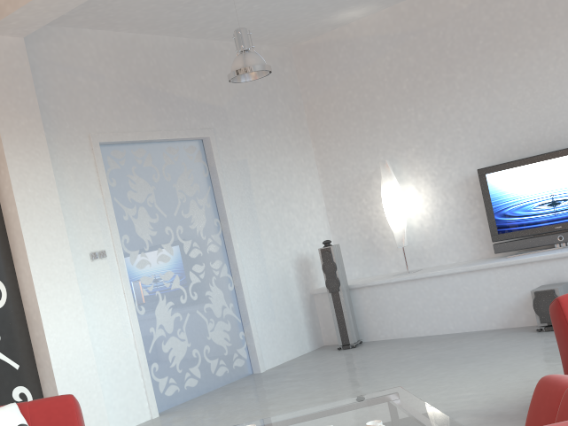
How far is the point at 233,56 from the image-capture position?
861 cm

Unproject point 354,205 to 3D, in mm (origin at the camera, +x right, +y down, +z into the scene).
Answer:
(823, -90, 9182)

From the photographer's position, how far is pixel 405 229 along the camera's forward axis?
845 cm

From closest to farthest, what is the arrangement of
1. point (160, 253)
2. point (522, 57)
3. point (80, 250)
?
point (80, 250) < point (160, 253) < point (522, 57)

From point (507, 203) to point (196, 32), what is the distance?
3526mm

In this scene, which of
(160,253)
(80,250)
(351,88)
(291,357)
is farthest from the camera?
(351,88)

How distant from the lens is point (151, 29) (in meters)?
7.53

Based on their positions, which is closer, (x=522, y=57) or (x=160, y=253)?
(x=160, y=253)

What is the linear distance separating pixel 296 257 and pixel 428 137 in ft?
6.37

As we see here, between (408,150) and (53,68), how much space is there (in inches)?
154

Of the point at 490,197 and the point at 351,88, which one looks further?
the point at 351,88

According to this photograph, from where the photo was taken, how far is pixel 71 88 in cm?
680

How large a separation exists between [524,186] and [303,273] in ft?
8.47

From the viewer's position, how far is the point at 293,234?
886cm

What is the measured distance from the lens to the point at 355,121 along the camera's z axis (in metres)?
9.05

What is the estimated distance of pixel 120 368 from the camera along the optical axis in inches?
261

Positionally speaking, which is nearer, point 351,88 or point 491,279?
point 491,279

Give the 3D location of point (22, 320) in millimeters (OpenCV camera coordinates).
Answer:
(-2020, 828, 5994)

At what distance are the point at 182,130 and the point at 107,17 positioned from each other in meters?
1.35

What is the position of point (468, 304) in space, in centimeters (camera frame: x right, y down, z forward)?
(183, 91, 779)

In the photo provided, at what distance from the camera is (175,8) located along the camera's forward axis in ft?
23.2

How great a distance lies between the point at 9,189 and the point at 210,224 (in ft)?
7.99

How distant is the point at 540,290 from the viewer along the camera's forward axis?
23.0 feet
